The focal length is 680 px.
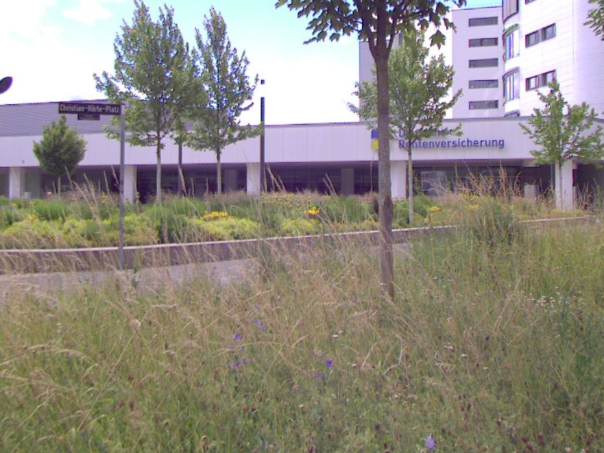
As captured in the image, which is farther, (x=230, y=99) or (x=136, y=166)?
(x=136, y=166)

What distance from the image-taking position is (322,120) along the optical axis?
44.2m

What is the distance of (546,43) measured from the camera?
50.7 meters

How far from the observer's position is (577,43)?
47.4 m

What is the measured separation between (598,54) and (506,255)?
43.2 meters

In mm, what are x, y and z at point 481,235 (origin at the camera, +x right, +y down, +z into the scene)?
(2298, 103, 8954)

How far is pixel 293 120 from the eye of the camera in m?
44.7

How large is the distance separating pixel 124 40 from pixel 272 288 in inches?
601

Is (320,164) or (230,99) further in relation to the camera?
(320,164)

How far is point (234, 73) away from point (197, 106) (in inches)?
67.8

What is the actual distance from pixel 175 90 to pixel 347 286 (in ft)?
48.2

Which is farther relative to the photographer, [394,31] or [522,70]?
[522,70]

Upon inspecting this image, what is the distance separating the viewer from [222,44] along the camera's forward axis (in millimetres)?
22749

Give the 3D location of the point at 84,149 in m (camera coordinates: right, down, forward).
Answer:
(-15.98, -5.43, 48.73)

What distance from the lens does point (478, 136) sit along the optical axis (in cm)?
4191

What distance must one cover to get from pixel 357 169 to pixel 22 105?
30.9m

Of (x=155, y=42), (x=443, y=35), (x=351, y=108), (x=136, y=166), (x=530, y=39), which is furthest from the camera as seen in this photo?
(x=530, y=39)

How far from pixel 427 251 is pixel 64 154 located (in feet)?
117

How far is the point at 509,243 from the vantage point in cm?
857

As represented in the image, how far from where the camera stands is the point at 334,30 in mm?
6323

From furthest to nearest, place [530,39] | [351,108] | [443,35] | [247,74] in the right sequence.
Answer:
[530,39]
[247,74]
[351,108]
[443,35]

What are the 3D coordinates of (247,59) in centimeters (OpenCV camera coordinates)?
(-188, -549, 2288)

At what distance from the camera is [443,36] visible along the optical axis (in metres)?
5.90
